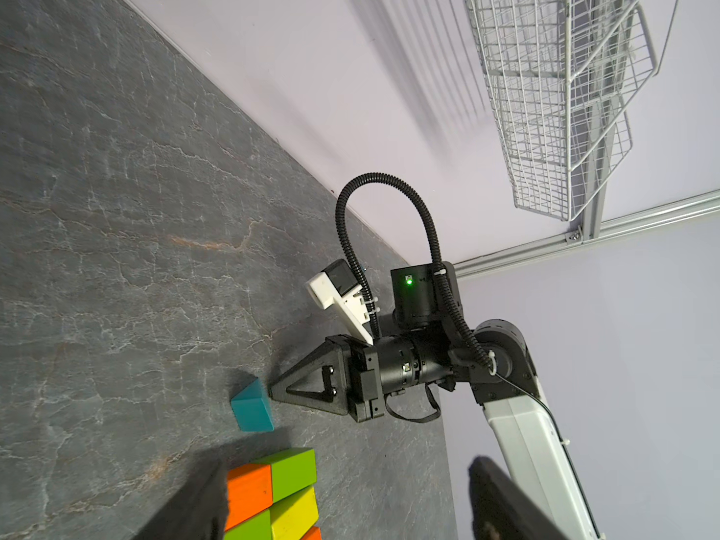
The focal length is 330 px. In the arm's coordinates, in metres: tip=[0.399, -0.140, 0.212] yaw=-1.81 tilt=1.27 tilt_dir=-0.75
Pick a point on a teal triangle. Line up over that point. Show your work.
Teal triangle: at (252, 406)
Going straight down, the gripper lands at: (52, 483)
Error right in the picture ≈ 0.121 m
Error up in the picture ≈ 0.057 m
Picture right, in the arm's axes = (cos(yaw), sin(yaw)) = (cos(-1.81), sin(-1.81)) = (-0.237, -0.972)
Picture up, in the arm's axes = (-sin(yaw), cos(yaw)) = (0.972, -0.237)
Move = error right * picture right + error up * picture up = 0.121 * (-0.237, -0.972) + 0.057 * (0.972, -0.237) = (0.027, -0.131) m
Goal = tip + move = (0.399, -0.140) + (0.027, -0.131) = (0.426, -0.271) m
Length of the move = sqrt(0.027^2 + (-0.131)^2) = 0.134 m
Lined up before the move (within 0.02 m)? 0.134 >= 0.02, so no
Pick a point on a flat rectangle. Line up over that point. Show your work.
Flat rectangle: at (273, 513)
Going straight down, the gripper lands at: (52, 483)
Error right in the picture ≈ 0.152 m
Error up in the picture ≈ -0.019 m
Picture right, in the arm's axes = (cos(yaw), sin(yaw)) = (cos(-1.81), sin(-1.81)) = (-0.237, -0.972)
Picture up, in the arm's axes = (-sin(yaw), cos(yaw)) = (0.972, -0.237)
Move = error right * picture right + error up * picture up = 0.152 * (-0.237, -0.972) + (-0.019) * (0.972, -0.237) = (-0.054, -0.143) m
Goal = tip + move = (0.399, -0.140) + (-0.054, -0.143) = (0.345, -0.283) m
Length of the move = sqrt((-0.054)^2 + (-0.143)^2) = 0.153 m
Lined up before the move (within 0.02 m)? 0.153 >= 0.02, so no
